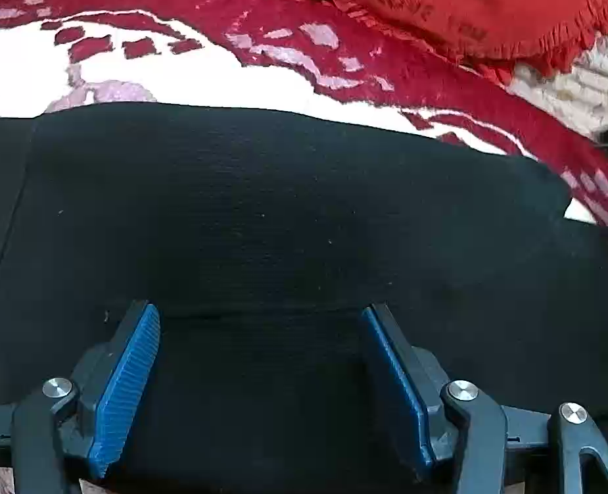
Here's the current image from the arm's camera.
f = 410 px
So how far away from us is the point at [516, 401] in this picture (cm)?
Its depth is about 13 centimetres.
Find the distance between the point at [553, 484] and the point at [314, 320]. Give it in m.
About 0.09 metres.
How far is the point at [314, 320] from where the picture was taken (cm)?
It's 13 centimetres away.
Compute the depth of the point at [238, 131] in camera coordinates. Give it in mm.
It's roughly 148 millimetres from the lens.
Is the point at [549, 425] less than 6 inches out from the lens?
yes
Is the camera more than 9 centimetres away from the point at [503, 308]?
yes
